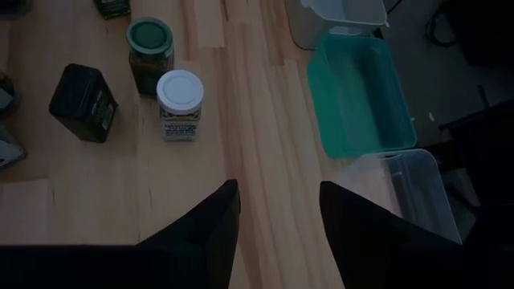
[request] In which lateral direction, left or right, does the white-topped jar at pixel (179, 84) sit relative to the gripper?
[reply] Left for the white-topped jar at pixel (179, 84).
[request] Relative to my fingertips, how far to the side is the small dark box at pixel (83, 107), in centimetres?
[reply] Something like 18.0 centimetres to the left.
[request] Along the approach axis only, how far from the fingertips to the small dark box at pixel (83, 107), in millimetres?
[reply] Looks like 152 millimetres.
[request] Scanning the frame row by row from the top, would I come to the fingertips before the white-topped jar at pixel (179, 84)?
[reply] No.
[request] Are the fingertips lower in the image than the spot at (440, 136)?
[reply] Yes.
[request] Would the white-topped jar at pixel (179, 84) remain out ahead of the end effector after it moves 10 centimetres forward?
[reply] Yes.
